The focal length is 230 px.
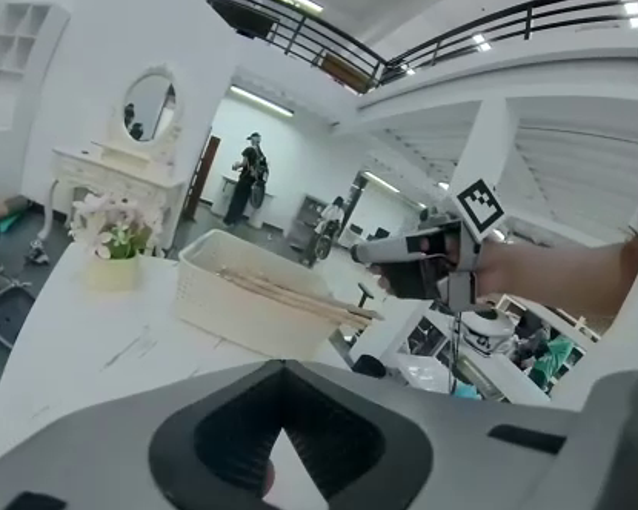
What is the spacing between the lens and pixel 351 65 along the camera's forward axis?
3154 mm

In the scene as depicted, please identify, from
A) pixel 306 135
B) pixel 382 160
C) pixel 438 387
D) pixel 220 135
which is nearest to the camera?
pixel 438 387

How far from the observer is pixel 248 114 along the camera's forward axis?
371.5 centimetres

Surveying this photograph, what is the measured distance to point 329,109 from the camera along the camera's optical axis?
3267 mm

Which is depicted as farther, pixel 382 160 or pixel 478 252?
pixel 382 160

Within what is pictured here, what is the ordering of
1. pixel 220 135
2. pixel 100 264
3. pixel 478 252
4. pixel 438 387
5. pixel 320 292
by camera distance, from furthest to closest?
pixel 220 135 → pixel 438 387 → pixel 320 292 → pixel 100 264 → pixel 478 252

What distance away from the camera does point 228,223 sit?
3.70m

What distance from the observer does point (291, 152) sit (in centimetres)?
427.7

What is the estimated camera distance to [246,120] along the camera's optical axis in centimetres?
375.1

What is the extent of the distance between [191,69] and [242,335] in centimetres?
210.8

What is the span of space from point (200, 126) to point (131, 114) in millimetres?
614

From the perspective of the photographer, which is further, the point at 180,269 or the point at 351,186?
the point at 351,186

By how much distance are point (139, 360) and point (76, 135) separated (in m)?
2.29

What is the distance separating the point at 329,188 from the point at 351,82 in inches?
82.92

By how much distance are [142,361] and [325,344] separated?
18.18 inches

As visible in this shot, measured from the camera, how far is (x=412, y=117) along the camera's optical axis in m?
2.41

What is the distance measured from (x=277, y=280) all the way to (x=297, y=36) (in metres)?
4.18

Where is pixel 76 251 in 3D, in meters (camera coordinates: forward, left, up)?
(0.389, 0.596, 0.005)

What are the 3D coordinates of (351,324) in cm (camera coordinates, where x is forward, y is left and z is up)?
(46.3, -6.7, -14.0)

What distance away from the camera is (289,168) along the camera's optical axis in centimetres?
438.5

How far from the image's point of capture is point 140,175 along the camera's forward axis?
1.27 metres

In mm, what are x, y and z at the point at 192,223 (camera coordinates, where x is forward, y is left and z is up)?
(3053, 1834, 462)

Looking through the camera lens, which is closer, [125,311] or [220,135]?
[125,311]
